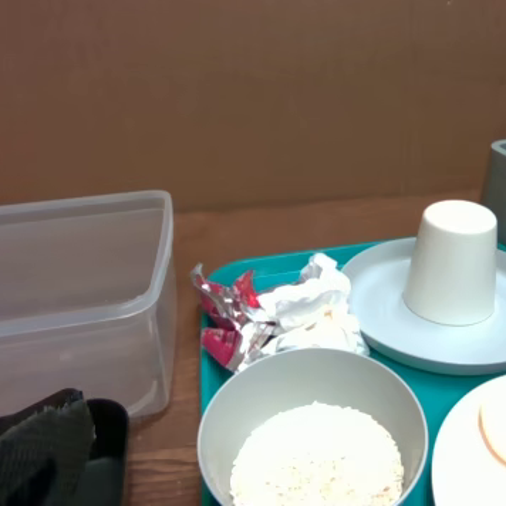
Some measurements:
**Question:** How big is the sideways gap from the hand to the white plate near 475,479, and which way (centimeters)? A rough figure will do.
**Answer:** Right 9 centimeters.

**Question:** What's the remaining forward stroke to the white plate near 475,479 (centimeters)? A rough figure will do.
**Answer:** Roughly 10 centimeters.

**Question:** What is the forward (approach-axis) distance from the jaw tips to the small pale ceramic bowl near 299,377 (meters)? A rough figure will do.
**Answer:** Roughly 0.16 meters.

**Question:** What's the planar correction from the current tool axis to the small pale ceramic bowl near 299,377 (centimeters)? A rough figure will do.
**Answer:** Left 1 centimeter, then down 13 centimeters.

